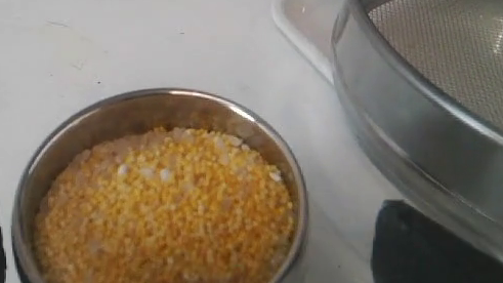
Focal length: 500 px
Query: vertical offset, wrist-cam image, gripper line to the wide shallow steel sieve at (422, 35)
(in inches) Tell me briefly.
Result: It's 0.4 in up.
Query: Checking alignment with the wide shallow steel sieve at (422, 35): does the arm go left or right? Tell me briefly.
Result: Right!
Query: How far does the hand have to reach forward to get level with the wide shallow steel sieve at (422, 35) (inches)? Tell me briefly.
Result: Around 6.7 in forward.
